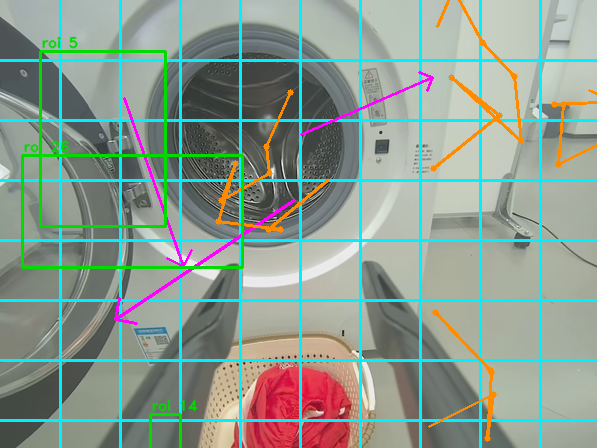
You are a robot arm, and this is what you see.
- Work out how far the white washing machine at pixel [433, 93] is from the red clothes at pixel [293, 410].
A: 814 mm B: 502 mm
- B
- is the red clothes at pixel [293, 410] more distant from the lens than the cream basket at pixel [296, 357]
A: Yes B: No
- B
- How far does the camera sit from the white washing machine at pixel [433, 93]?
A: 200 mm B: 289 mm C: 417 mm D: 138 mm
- C
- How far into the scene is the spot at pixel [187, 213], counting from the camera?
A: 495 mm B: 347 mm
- A
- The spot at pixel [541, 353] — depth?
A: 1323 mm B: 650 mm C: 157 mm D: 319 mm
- B
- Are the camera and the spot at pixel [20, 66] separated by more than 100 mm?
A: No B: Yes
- B
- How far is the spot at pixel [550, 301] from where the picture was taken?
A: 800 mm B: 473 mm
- A
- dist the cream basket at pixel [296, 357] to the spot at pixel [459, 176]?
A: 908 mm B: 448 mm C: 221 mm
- A
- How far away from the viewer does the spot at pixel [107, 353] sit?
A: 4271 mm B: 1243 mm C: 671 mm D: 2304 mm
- C
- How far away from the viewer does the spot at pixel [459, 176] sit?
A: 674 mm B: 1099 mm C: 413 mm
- B
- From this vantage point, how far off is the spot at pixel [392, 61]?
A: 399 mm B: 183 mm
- A
